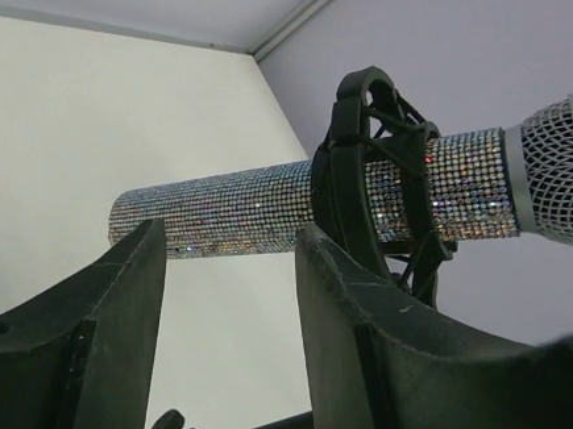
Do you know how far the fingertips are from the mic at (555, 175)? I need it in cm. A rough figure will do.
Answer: 10
